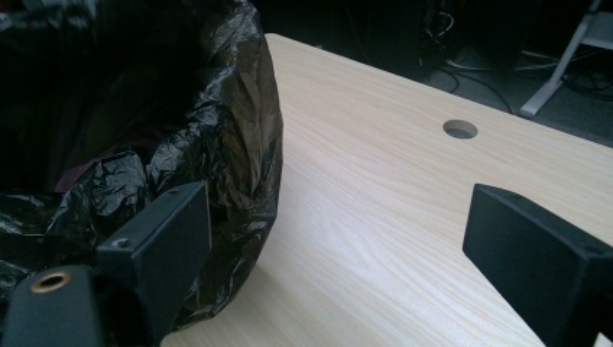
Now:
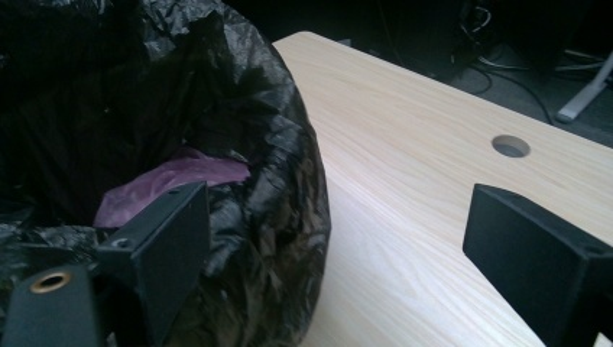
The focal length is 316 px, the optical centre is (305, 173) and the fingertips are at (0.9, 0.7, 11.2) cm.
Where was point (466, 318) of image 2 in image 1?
[414, 284]
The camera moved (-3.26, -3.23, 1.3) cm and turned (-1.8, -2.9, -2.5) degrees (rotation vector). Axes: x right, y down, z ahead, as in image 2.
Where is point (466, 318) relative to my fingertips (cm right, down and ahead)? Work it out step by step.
Match in image 1: (414, 284)
Lens distortion: small
Without the rotation = (414, 284) rotated by (1.8, 2.9, 2.5) degrees = (426, 280)
Disparity in x = 426 − 466 = -40 px
Pixels from centre = 426 − 305 = 121 px
Depth = (focal length × move right − pixels from centre × move ahead) ÷ disparity = (316 × (-3.26) − 121 × 1.3) ÷ (-40) = (-1030.16 − 157.3) ÷ (-40) = -1187.46 ÷ (-40) = 29.7 cm
Right of the camera ≈ 15.2 cm
Down from the camera ≈ 13.9 cm
Offset = (right, down, depth) − fingertips = (15.2, 13.9, 29.7) − (0.9, 0.7, 11.2) = (14.3, 13.2, 18.5) cm
Between the fingers? no
